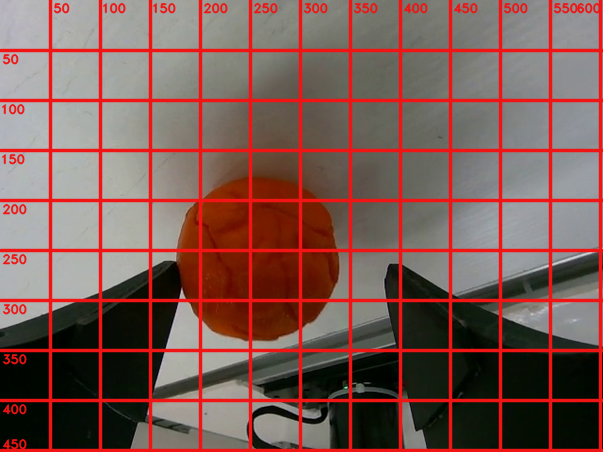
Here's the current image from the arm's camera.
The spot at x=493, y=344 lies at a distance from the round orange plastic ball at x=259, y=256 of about 8.2 cm.
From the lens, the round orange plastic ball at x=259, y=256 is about 13.2 cm away.
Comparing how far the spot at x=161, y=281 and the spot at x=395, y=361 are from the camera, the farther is the spot at x=395, y=361.
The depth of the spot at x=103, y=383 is 9.4 cm.
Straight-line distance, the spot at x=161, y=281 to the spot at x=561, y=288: 22.1 cm.
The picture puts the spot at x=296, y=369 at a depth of 33.8 cm.
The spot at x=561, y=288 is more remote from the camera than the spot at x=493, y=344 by 14.7 cm.
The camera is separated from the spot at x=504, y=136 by 14.1 cm.
